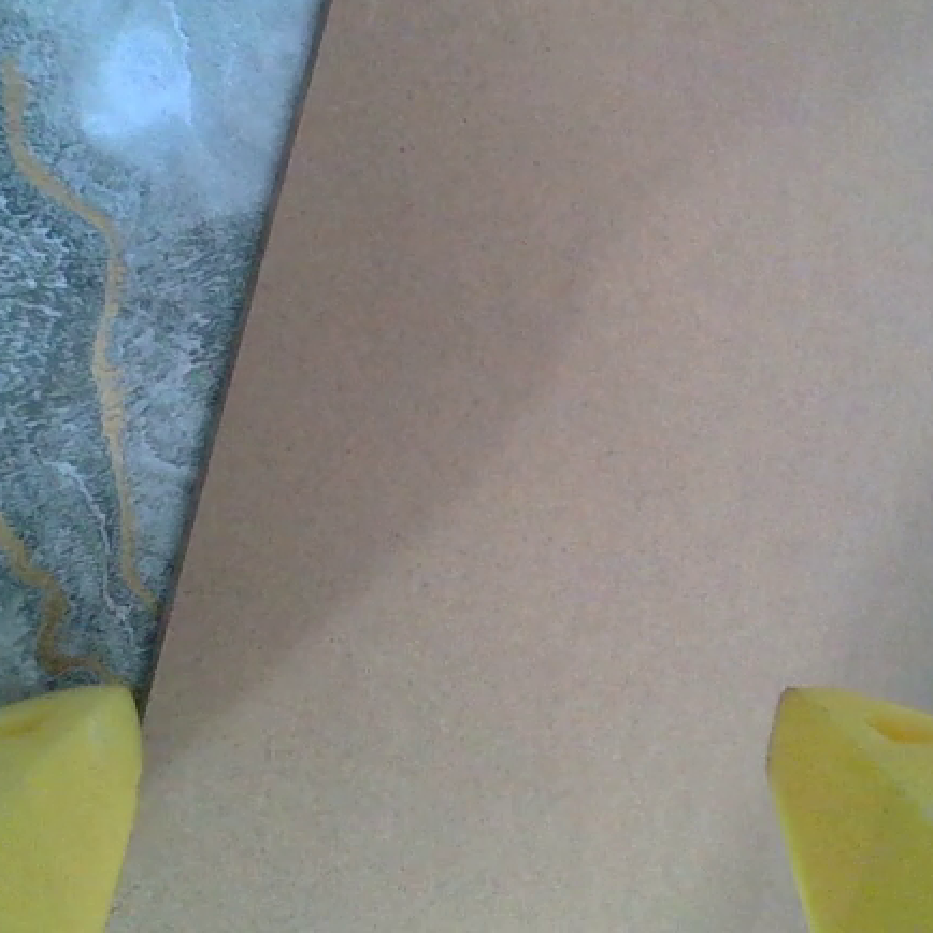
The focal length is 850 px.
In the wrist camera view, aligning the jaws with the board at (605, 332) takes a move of 26 millimetres right and 22 millimetres up.
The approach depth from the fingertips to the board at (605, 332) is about 71 millimetres.
